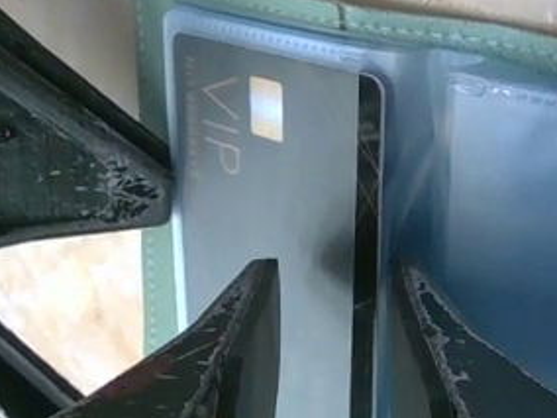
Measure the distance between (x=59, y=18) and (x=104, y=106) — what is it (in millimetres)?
42

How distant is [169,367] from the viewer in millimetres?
97

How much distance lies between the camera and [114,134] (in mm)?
169

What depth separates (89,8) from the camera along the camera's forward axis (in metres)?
0.193

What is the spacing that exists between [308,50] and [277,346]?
50mm

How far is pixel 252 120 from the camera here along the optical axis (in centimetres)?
15.8

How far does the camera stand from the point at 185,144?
0.173 meters

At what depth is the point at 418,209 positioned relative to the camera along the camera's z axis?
0.460 ft

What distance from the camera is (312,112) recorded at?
0.147 meters

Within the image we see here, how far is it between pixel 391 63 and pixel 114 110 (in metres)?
0.064

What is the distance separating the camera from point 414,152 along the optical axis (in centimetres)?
13.8

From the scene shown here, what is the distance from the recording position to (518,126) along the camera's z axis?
124 mm

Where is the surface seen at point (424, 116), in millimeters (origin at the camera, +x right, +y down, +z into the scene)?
(24, -15, 135)

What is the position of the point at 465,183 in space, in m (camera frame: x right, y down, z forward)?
(0.030, -0.004, 0.133)

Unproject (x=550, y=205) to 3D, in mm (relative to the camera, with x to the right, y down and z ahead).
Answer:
(41, -1, 124)

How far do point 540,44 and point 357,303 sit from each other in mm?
56

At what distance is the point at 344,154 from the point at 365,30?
21 millimetres
